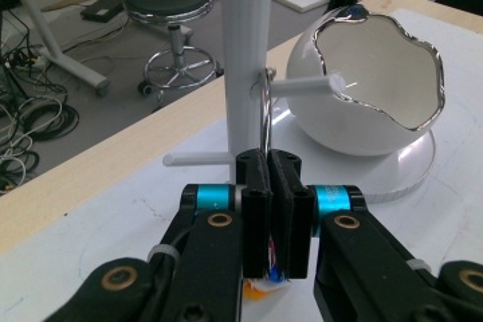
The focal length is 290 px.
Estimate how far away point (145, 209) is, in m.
0.26
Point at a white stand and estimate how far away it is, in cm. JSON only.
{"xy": [77, 69], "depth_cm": 146.4}
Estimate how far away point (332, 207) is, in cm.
7.9
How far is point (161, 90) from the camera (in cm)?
140.8
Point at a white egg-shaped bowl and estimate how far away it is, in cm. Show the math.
Pixel: (366, 120)
Edges: (298, 39), (427, 130)
Size in pixels = √((427 − 298)² + (130 − 39)²) = 158 px
Physical size ≈ 12.4 cm
Depth = focal length × physical size ÷ size in pixels = 290 × 12.4 ÷ 158 = 22.8 cm
